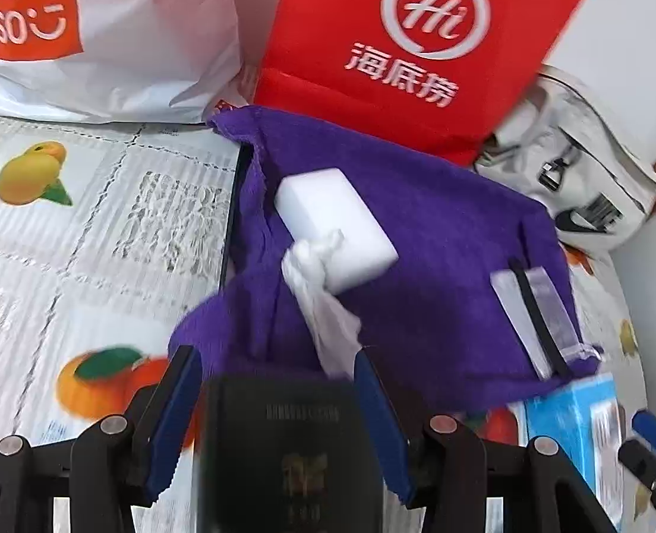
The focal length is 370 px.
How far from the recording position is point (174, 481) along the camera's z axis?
153 millimetres

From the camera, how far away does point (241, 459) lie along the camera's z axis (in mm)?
121

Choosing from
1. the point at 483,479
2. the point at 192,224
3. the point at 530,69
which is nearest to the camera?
the point at 483,479

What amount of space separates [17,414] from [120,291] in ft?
0.322

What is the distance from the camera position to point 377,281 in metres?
0.262

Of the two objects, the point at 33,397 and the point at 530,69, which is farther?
the point at 530,69

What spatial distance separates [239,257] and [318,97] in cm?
16.7

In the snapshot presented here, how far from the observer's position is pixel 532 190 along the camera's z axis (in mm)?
362

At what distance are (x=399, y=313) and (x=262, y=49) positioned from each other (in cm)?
25.4

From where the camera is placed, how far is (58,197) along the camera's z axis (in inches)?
7.80

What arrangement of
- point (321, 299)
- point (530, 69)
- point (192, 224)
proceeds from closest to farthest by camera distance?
point (321, 299)
point (192, 224)
point (530, 69)

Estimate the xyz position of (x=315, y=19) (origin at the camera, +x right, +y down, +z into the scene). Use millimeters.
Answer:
(-3, -189, 236)

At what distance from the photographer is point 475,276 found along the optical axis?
1.016ft

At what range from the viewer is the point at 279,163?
0.277 meters

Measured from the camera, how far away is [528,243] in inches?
13.89

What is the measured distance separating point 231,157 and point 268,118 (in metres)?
0.044

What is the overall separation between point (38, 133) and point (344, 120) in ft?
0.877

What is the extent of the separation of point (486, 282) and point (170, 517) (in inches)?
11.84

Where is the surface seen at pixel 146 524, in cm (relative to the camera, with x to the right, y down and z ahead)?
(-8.6, 13.3, 13.4)

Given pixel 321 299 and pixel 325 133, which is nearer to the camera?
pixel 321 299

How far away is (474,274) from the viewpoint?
311 millimetres

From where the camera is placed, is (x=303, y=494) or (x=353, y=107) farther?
(x=353, y=107)

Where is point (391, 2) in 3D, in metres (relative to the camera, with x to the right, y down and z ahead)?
(0.054, -0.194, 0.217)
